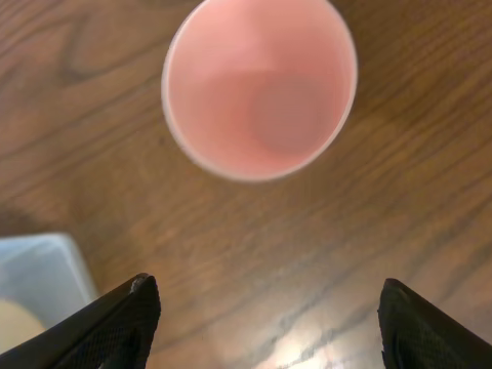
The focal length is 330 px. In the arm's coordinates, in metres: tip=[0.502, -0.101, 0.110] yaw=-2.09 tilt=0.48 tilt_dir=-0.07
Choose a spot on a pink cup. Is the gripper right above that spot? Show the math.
Pink cup: pixel (284, 104)
Where the gripper would land: (306, 238)
Error right in the picture ≈ -0.012 m
Error up in the picture ≈ 0.084 m
Picture right, in the arm's axes = (cos(yaw), sin(yaw)) = (cos(-2.09), sin(-2.09)) = (-0.496, -0.868)
Picture up, in the arm's axes = (-sin(yaw), cos(yaw)) = (0.868, -0.496)
Move = error right × picture right + error up × picture up = -0.012 × (-0.496, -0.868) + 0.084 × (0.868, -0.496) = (0.079, -0.031) m
New position = tip + move = (0.502, -0.101) + (0.079, -0.031) = (0.581, -0.132) m
Distance to move = √(0.079² + (-0.031)²) = 0.085 m
Lined up (within 0.02 m)? 0.085 ≥ 0.02, so no
